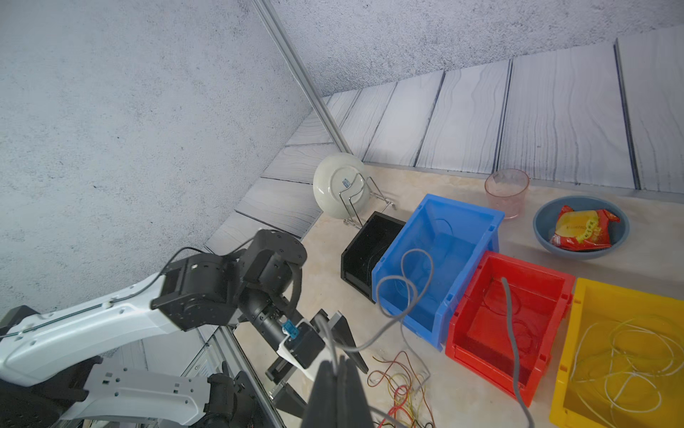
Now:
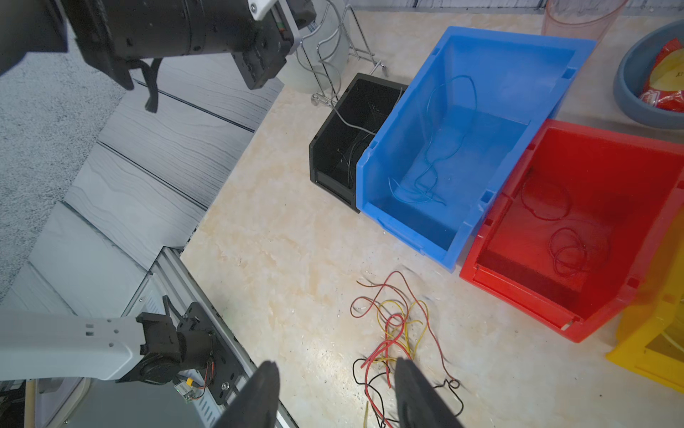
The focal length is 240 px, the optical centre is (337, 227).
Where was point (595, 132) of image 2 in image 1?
[514, 260]
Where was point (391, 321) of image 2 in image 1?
[398, 391]
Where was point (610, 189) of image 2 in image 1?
[540, 296]
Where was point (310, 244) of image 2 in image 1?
hidden
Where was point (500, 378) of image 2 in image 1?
out of view
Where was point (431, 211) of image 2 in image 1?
[426, 305]
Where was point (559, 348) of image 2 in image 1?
[522, 416]
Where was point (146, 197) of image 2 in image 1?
hidden
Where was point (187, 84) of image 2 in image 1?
[263, 209]
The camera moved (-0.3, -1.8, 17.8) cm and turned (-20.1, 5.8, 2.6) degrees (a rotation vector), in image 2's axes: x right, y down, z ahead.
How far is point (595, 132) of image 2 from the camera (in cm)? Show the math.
Match in image 1: (514, 260)
Lens distortion: small
With the camera's turn undone = (514, 260) rotated by (20.1, -5.8, -2.6) degrees = (481, 168)
Parallax in x = 481 - 595 = -114 px
Pixels from centre = 481 - 337 = 144 px
Depth = (focal length * move right - pixels from centre * move ahead) / parallax = (240 * (-0.3) - 144 * 17.8) / (-114) = (-72 - 2563.2) / (-114) = -2635.2 / (-114) = 23.1 cm
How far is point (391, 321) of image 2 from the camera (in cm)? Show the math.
Match in image 1: (398, 391)
Lens distortion: small, but non-square pixels can throw off triangulation
Estimated depth: about 34.3 cm
